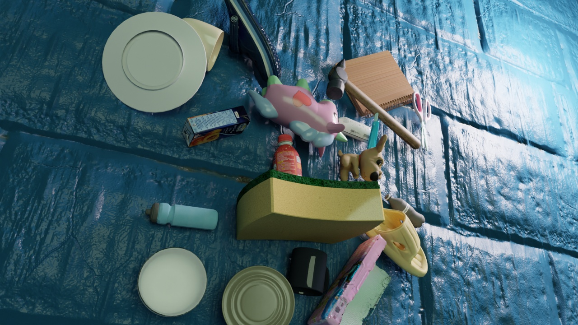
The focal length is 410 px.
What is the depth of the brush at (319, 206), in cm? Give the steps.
Edges: (236, 204), (383, 209)
Actual span across the view ≈ 28.1 cm
Span in pixels = √((383 − 236)² + (209 − 204)²) = 147 px
Depth = focal length × actual span / span in pixels = 410 × 28.1 / 147 = 78.4 cm
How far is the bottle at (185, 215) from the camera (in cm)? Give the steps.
Edges: (145, 211), (218, 220)
Actual span across the view ≈ 13.7 cm
Span in pixels = √((218 − 145)² + (220 − 211)²) = 74 px
Depth = focal length × actual span / span in pixels = 410 × 13.7 / 74 = 75.9 cm
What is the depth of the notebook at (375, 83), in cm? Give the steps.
Edges: (348, 95), (405, 76)
Actual span across the view ≈ 16.6 cm
Span in pixels = √((405 − 348)² + (95 − 76)²) = 60 px
Depth = focal length × actual span / span in pixels = 410 × 16.6 / 60 = 113.4 cm
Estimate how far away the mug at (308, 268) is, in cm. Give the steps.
Edges: (308, 247), (308, 295)
Actual span across the view ≈ 9.6 cm
Span in pixels = 295 − 247 = 48 px
Depth = focal length × actual span / span in pixels = 410 × 9.6 / 48 = 82.0 cm
